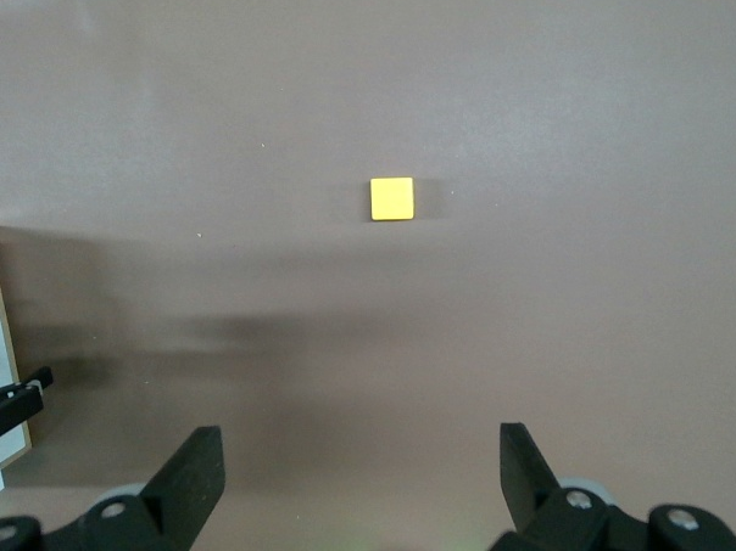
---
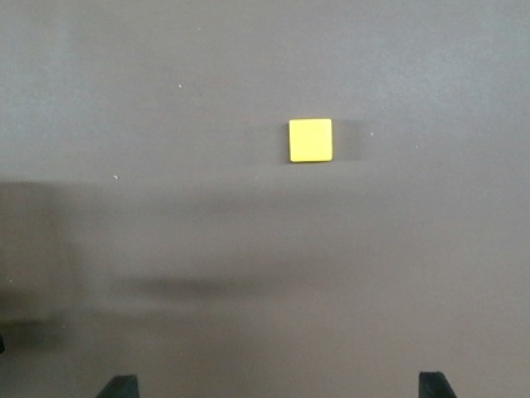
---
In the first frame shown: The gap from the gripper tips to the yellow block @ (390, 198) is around 44.6 centimetres.
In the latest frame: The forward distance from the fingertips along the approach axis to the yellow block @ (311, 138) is 43.5 centimetres.
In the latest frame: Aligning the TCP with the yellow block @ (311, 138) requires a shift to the right.
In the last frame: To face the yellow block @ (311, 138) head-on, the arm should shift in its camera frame up.
